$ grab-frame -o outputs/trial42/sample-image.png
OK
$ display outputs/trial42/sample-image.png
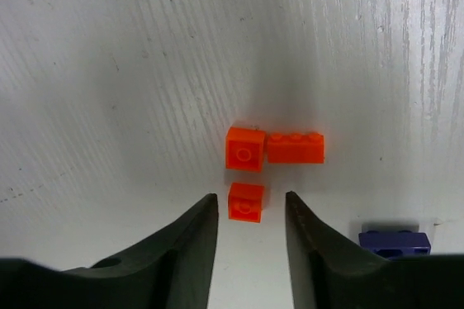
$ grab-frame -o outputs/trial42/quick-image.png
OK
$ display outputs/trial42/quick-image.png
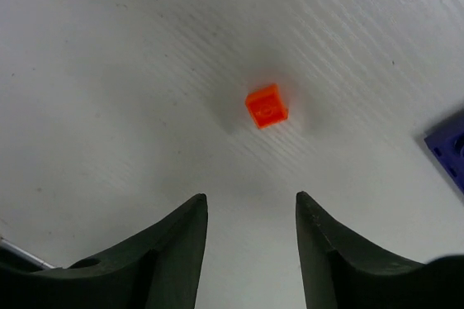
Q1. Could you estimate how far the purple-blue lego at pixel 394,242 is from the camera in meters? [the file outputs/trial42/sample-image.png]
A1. 0.152 meters.

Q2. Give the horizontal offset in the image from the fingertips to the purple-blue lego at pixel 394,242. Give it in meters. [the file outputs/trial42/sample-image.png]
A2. 0.067 meters to the right.

